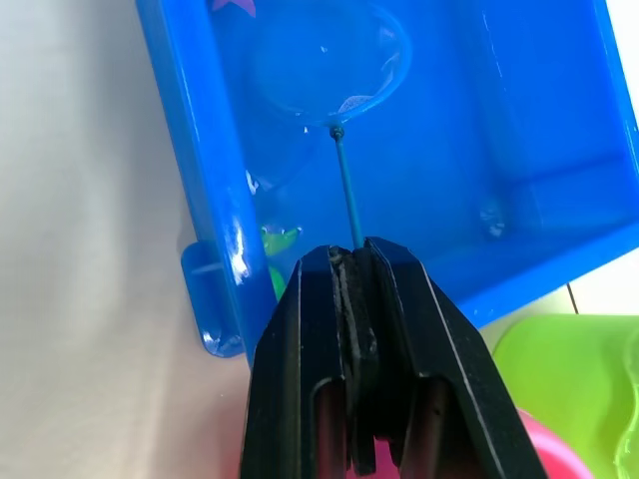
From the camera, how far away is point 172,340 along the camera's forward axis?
0.526ft

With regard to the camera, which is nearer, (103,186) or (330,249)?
(330,249)

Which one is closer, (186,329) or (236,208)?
(236,208)

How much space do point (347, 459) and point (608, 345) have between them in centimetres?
17.6

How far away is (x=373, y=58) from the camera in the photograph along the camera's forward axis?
16.2 centimetres

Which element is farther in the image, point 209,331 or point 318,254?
point 209,331

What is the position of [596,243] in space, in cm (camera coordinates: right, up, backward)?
(11.8, -0.3, -16.5)

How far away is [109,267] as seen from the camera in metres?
0.153

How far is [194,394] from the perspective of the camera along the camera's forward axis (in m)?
0.162

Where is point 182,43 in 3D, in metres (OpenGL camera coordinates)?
(-0.033, 0.046, -0.093)

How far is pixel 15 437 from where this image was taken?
13.7cm

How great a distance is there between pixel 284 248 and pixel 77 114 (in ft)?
0.324

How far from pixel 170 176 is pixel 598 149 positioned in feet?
0.643

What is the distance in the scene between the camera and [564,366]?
0.626 ft

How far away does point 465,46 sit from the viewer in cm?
21.7

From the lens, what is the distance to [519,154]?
8.47 inches

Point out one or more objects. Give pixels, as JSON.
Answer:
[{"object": "net", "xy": [325, 66]}]

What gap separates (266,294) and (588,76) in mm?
183
